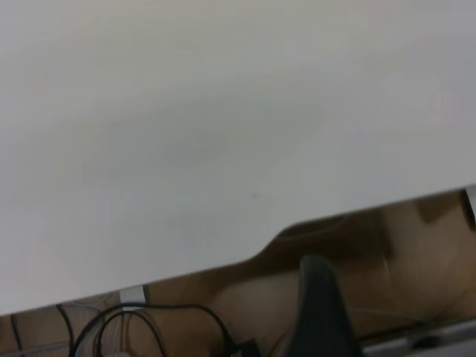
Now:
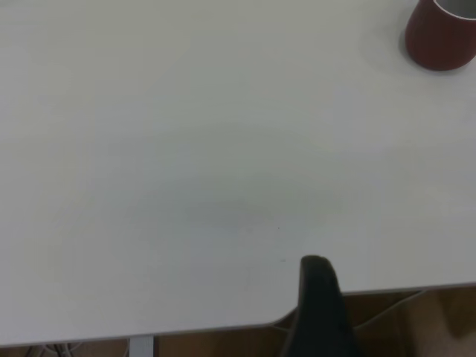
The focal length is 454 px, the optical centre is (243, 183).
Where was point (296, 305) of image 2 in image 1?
[270, 238]
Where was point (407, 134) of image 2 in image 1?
[370, 38]
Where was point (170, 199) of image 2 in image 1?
[123, 145]
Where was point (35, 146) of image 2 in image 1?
out of view
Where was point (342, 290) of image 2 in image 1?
[315, 216]
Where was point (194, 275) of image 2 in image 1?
[162, 223]
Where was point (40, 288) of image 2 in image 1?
[1, 259]
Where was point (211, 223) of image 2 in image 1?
[172, 166]
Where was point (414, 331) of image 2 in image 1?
[387, 220]
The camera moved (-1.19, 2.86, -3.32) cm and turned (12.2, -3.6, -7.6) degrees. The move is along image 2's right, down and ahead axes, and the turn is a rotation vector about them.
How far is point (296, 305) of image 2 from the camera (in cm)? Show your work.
Same point in image 1: (270, 238)
Lens distortion: small
With the camera's turn undone = (270, 238) rotated by (-12.2, 3.6, 7.6) degrees = (286, 346)
Parallax in y = 346 − 305 = 41 px
Pixels from centre = 346 − 183 = 163 px
Depth = (focal length × move down − pixels from centre × move ahead) / parallax = (454 × 2.86 − 163 × (-3.32)) / 41 = (1298.44 − (-541.16)) / 41 = 1839.6 / 41 = 44.9 cm
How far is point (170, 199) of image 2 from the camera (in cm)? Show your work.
Same point in image 1: (123, 145)
Lens distortion: small
With the camera's turn undone = (123, 145) rotated by (-12.2, 3.6, 7.6) degrees = (153, 228)
Parallax in y = 228 − 199 = 29 px
Pixels from centre = 228 − 183 = 45 px
Depth = (focal length × move down − pixels from centre × move ahead) / parallax = (454 × 2.86 − 45 × (-3.32)) / 29 = (1298.44 − (-149.4)) / 29 = 1447.84 / 29 = 49.9 cm
